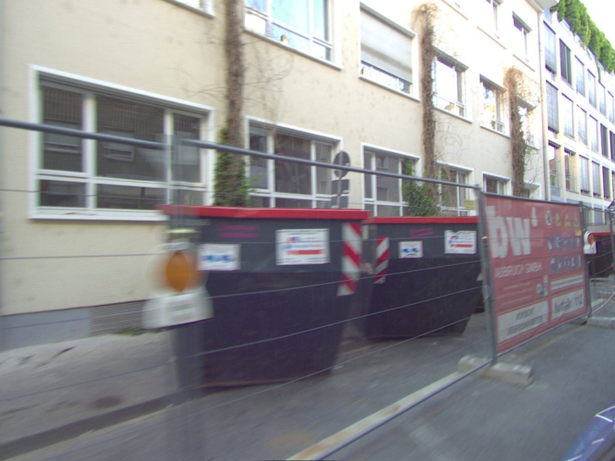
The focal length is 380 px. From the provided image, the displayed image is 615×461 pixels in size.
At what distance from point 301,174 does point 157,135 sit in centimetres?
412

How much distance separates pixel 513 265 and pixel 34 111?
6.80 meters

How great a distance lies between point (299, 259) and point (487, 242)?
224 centimetres

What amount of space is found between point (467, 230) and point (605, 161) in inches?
1205

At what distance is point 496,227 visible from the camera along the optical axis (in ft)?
14.7

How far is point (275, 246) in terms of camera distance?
3324 mm

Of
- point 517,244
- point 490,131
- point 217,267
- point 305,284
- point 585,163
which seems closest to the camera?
point 217,267

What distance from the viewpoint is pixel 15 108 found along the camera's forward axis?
5314 millimetres

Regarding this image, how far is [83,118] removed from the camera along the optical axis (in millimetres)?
6009

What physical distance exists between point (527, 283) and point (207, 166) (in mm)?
5661

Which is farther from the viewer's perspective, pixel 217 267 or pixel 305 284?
pixel 305 284

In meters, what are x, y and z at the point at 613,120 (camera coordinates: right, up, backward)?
(24.51, 8.49, -30.89)

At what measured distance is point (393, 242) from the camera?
5.13 meters

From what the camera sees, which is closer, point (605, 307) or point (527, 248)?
point (527, 248)

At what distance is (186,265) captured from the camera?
10.5 feet

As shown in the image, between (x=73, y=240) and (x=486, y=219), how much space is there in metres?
5.75

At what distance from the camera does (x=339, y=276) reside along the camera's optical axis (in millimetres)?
7582

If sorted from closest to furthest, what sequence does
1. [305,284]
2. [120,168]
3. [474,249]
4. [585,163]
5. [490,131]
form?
[474,249] → [305,284] → [120,168] → [490,131] → [585,163]

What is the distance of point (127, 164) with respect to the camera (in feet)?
38.4

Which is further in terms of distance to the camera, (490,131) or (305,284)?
(490,131)

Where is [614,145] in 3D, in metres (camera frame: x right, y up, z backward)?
(24.33, 6.49, -30.64)

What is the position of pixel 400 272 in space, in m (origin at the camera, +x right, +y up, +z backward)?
(1.27, -0.56, -5.28)

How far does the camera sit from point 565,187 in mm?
21918
